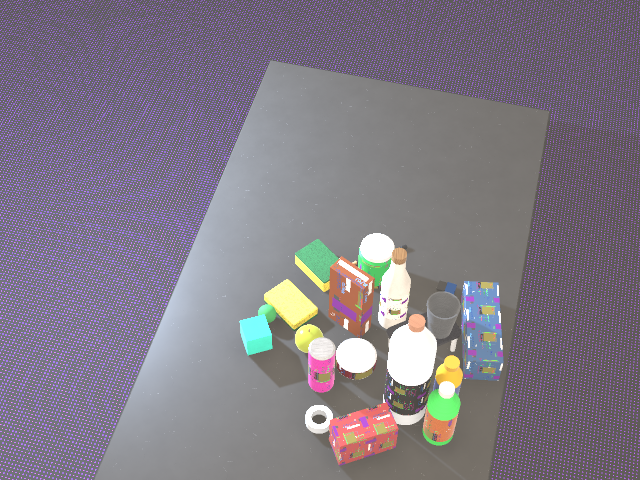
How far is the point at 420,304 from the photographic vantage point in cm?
225.8

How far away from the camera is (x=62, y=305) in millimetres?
3000

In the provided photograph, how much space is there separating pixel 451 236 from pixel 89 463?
44.31 inches

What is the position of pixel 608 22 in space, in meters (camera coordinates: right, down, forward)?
(1.063, -0.801, 3.804)

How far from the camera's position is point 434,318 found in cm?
206.5

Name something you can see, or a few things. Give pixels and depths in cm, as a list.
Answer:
- bottle [409,370]: 191.0 cm
- can [356,358]: 213.0 cm

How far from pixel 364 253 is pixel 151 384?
524 millimetres

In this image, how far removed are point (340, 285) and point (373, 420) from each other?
28.9 centimetres

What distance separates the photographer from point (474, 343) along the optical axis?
2111 mm

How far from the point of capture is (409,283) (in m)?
2.12

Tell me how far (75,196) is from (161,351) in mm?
1224

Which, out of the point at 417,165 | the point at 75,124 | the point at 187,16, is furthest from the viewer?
the point at 187,16

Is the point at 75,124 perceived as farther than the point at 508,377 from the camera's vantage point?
Yes

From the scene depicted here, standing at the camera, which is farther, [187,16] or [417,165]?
[187,16]

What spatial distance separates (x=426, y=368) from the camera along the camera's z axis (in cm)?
191.7

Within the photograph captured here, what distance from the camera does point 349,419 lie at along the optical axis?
199.0 cm

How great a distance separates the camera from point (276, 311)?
223.0 centimetres

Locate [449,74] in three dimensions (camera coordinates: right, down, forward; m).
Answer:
(0.454, -0.581, 3.622)
